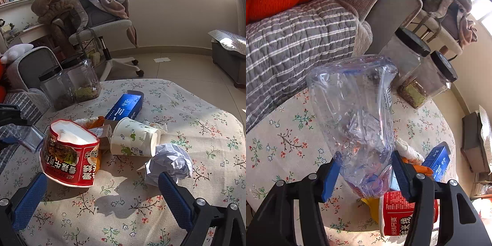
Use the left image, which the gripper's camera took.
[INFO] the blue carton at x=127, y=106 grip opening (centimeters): 6.1
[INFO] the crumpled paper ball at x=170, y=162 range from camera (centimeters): 15.2
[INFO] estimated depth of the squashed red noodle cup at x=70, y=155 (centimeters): 20.9
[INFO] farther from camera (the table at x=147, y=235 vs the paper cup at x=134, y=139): paper cup
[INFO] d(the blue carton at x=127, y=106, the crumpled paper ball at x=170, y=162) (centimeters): 19.6
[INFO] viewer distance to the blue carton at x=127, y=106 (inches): 12.5
